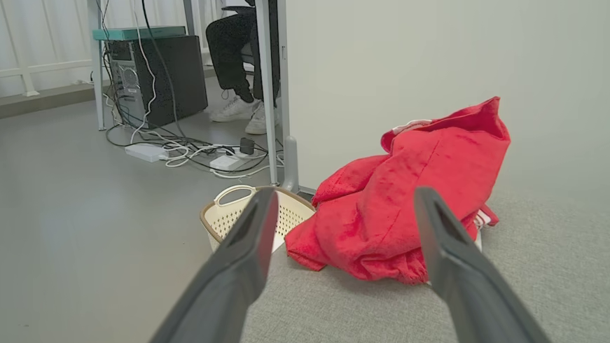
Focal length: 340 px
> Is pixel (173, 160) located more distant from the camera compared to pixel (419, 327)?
yep
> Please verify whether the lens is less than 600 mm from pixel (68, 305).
nope
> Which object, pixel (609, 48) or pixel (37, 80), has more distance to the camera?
pixel (37, 80)
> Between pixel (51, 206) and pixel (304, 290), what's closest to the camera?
pixel (304, 290)
